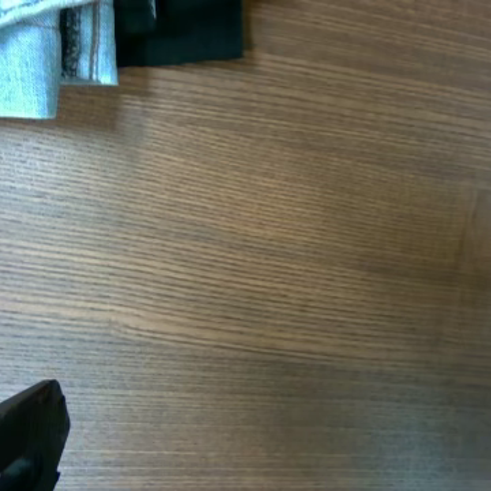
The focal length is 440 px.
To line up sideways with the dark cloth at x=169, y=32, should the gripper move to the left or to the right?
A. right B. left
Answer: B
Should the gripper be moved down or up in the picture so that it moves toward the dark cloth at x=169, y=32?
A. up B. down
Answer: A
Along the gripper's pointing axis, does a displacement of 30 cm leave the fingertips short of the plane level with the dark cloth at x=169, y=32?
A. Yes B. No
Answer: B
